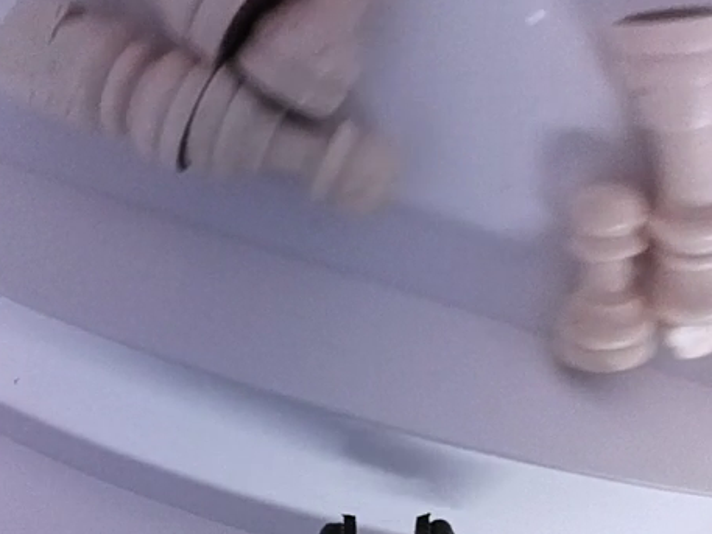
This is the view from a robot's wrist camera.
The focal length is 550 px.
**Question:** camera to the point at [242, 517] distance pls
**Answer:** 4.9 in or so.

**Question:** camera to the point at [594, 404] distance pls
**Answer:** 3.5 in or so.

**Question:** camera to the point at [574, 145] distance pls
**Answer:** 3.0 in or so.

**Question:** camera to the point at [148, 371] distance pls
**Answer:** 4.1 in or so.

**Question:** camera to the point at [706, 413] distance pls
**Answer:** 3.6 in or so.

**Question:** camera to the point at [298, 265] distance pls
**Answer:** 3.7 in or so.

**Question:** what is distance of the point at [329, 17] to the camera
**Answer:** Around 2.6 in.

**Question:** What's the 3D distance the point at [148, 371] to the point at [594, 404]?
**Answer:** Roughly 3.4 in in a straight line.

